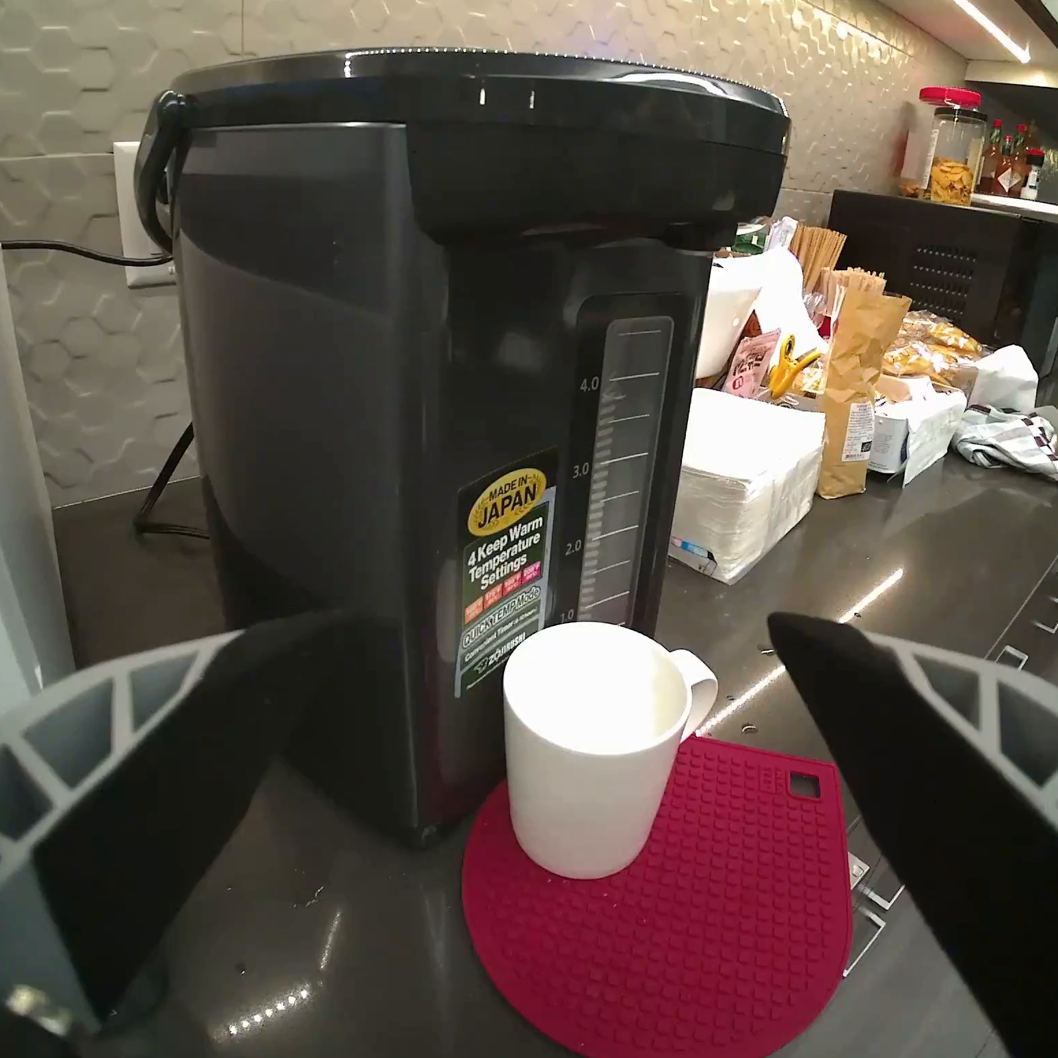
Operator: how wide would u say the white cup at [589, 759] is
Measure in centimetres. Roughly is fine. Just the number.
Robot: 7
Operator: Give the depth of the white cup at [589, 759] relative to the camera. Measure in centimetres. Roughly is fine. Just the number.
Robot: 25
